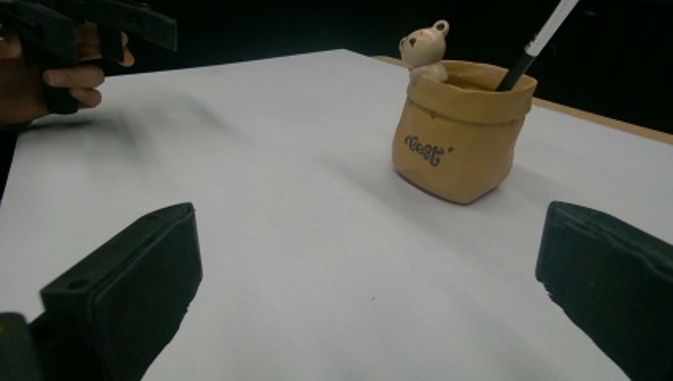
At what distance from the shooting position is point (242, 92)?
17.10 inches

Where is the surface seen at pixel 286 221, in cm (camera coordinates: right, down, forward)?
(-3.0, 1.9, 21.6)

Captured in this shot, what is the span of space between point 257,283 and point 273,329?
2.9 cm

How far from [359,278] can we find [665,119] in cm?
187.8

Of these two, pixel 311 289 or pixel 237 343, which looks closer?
pixel 237 343

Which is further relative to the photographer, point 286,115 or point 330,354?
point 286,115

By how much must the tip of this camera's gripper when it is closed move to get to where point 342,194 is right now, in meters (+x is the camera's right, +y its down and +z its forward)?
(-0.004, -0.006, 0.130)

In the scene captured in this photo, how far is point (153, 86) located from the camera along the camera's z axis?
0.448 metres

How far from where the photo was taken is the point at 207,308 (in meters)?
0.159

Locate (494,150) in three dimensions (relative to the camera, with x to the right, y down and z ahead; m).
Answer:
(0.099, -0.026, 0.213)

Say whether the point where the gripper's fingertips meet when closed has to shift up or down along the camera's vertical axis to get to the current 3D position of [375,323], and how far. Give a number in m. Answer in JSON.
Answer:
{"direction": "down", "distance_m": 0.051}

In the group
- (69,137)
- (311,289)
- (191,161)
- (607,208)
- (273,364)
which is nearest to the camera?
(273,364)

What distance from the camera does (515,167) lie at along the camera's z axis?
10.96 inches

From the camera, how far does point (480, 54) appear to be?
1412 mm

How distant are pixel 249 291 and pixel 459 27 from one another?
4.910 ft

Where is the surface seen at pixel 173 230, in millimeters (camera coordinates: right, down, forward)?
(-35, 9, 74)

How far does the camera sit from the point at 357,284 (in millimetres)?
173

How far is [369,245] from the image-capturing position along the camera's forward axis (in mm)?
198

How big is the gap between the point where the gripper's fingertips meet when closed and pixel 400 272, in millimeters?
81

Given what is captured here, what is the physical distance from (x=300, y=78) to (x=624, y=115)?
1.620 meters

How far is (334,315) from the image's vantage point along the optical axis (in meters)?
0.158

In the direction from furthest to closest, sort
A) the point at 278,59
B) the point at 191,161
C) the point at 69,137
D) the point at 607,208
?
1. the point at 278,59
2. the point at 69,137
3. the point at 191,161
4. the point at 607,208

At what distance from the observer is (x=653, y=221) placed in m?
0.222

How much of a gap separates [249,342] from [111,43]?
1.001ft

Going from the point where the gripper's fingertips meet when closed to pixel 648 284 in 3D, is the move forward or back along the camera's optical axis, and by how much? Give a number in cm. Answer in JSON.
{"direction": "back", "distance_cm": 5.1}

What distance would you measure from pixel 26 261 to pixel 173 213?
167 mm

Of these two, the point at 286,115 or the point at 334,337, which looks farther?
the point at 286,115
